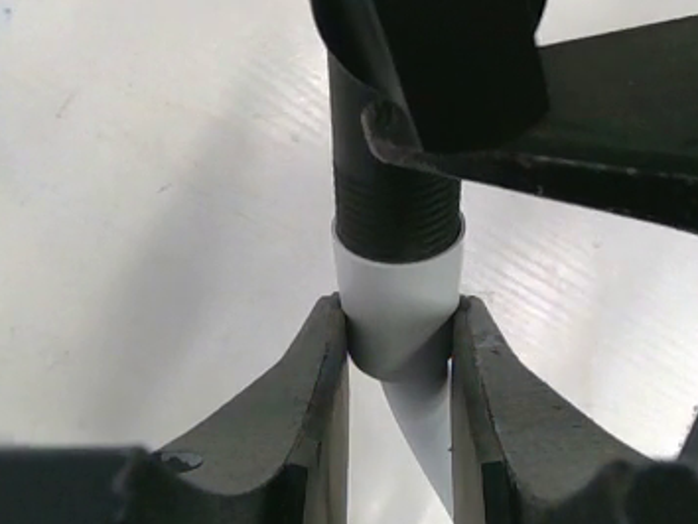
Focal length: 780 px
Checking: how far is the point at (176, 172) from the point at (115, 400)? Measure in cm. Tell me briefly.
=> 8.2 cm
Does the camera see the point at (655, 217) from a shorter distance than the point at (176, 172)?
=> yes
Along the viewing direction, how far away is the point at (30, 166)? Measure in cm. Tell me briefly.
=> 27.2 cm.
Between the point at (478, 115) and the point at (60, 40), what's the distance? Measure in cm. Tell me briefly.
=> Just about 23.2 cm.
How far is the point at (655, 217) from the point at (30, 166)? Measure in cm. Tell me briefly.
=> Just about 24.3 cm.
